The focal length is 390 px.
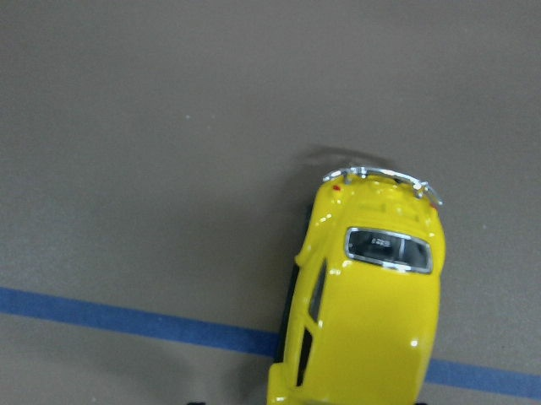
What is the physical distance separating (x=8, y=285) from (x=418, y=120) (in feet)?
0.569

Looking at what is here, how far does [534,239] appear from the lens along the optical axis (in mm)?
152

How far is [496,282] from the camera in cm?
15.4

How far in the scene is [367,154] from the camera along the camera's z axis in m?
0.150

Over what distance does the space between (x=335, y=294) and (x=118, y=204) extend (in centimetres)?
9.1

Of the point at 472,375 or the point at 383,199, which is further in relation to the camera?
the point at 472,375

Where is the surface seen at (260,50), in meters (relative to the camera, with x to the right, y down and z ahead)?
(-0.004, -0.057, 0.147)

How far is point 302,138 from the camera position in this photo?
15.0 centimetres

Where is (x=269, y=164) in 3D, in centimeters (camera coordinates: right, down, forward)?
(-0.1, -1.4, 15.1)

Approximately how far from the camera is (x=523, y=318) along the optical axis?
0.155 metres

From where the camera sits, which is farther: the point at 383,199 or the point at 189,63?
the point at 189,63

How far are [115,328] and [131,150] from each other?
2.82 inches

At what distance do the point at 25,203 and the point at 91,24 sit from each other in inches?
2.90

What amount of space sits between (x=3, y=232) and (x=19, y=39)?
7.5 centimetres

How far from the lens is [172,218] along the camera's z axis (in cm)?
15.3

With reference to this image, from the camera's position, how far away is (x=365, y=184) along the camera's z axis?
0.131m

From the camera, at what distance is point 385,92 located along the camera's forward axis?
0.148 m

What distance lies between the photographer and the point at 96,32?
14.7cm

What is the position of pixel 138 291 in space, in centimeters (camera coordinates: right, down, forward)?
(-5.3, 3.6, 15.5)

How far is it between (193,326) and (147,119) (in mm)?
84

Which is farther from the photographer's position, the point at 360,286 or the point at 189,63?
the point at 189,63
